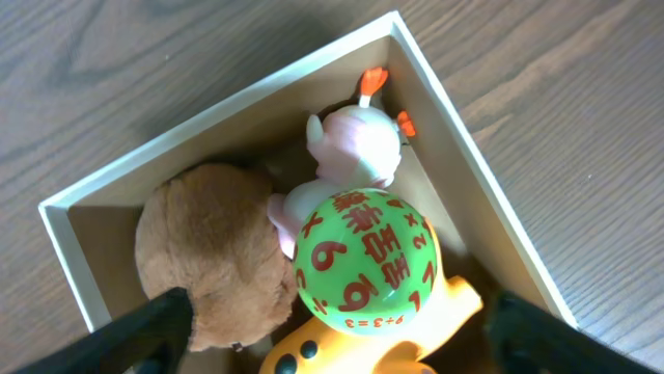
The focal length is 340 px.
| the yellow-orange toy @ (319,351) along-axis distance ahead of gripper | 4.5cm |
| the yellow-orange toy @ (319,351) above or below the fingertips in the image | below |
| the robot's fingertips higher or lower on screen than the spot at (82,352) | higher |
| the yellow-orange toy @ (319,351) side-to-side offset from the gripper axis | 0.7cm to the left |
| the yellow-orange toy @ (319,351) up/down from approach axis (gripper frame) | 7.7cm down |
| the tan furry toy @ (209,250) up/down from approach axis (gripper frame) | 2.6cm down |
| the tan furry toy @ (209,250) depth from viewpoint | 16.1cm |
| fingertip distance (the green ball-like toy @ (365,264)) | 2.6cm |
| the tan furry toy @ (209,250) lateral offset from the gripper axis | 5.9cm to the left |
